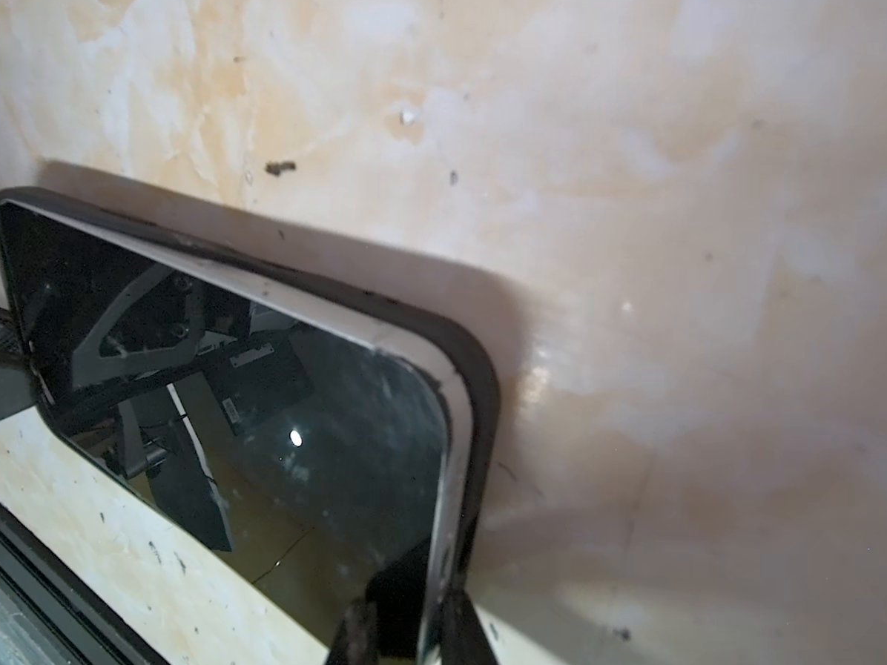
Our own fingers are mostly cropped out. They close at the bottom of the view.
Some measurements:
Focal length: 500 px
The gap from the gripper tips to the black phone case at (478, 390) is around 5 cm.
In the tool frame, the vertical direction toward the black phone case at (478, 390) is up.
